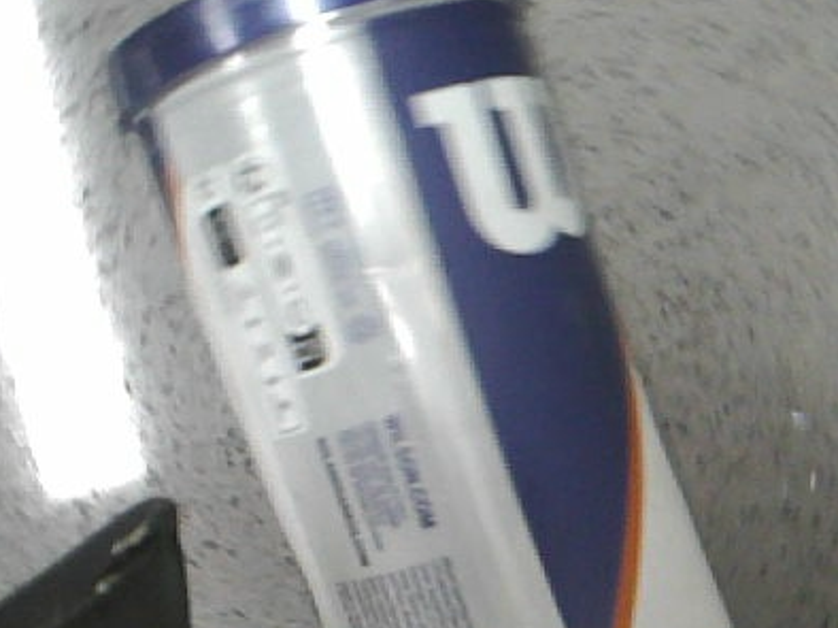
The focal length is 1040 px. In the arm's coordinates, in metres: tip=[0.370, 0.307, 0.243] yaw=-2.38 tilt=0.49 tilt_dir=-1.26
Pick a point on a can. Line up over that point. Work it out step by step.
Can: at (343, 113)
Going straight down, the gripper lands at: (476, 511)
Error right in the image ≈ -0.021 m
Error up in the image ≈ 0.062 m
Image right, in the arm's axes = (cos(yaw), sin(yaw)) = (cos(-2.38), sin(-2.38)) = (-0.724, -0.690)
Image up, in the arm's axes = (-sin(yaw), cos(yaw)) = (0.690, -0.724)
Move = error right × image right + error up × image up = -0.021 × (-0.724, -0.690) + 0.062 × (0.690, -0.724) = (0.058, -0.030) m
Goal = tip + move = (0.370, 0.307) + (0.058, -0.030) = (0.428, 0.277) m
Length of the move = √(0.058² + (-0.030)²) = 0.065 m
Already lined up (within 0.02 m)? 0.065 ≥ 0.02, so no
